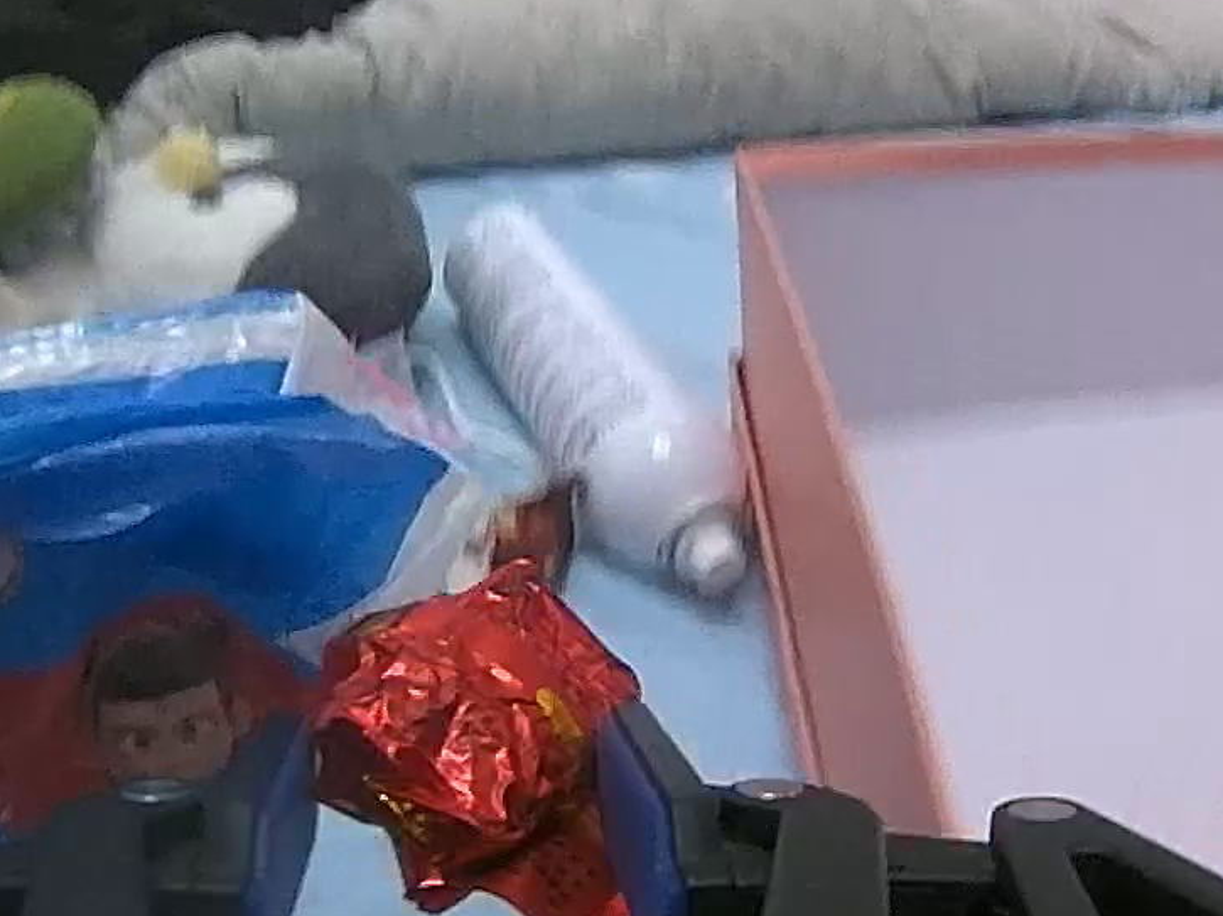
**After applying np.flipud to the image, which would appear lower, the white tube or the red foil wrapper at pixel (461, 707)?**
the white tube

**If the camera moved only as far as the red foil wrapper is away, would it still fall short of the white tube?**
yes

**If a robot wrongly reported which side of the red foil wrapper the white tube is on, what did it report, left or right?**
left

**Which way do you tap the white tube, right or left in this view, to close the gap between it and the red foil wrapper?**
left

